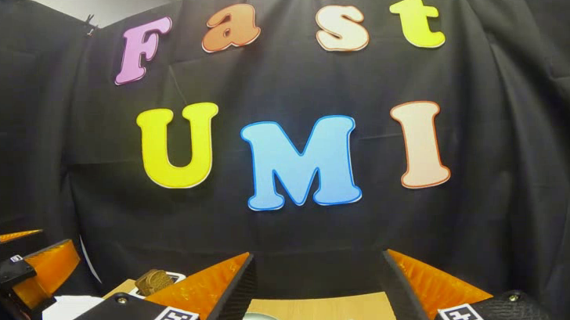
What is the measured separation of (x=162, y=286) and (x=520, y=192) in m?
1.098

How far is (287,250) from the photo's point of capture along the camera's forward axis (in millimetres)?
764

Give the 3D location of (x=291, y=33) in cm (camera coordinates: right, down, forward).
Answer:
(1.2, -50.6, 78.5)

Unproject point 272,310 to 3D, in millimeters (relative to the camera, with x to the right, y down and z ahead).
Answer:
(-53, 518, 639)

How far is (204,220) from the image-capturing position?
796 millimetres

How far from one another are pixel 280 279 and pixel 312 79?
2.500 ft

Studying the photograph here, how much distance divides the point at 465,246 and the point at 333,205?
0.508 meters

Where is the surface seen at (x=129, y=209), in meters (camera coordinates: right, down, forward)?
(-0.600, 0.216, 0.813)

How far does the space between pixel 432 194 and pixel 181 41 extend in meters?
1.116

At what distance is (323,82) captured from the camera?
76.3 cm

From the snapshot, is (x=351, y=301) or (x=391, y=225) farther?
(x=391, y=225)

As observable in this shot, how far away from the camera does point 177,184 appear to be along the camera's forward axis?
799mm

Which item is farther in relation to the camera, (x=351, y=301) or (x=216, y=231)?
(x=216, y=231)

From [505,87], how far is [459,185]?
45.2cm

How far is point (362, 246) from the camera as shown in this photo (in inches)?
28.87

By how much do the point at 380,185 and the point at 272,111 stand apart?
425 millimetres

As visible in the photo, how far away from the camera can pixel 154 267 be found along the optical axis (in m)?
0.813

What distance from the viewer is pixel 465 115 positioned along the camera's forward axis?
2.241 feet

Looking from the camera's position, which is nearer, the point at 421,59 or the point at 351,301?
the point at 351,301

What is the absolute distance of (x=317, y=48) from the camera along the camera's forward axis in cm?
77.3

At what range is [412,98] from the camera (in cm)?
72.4
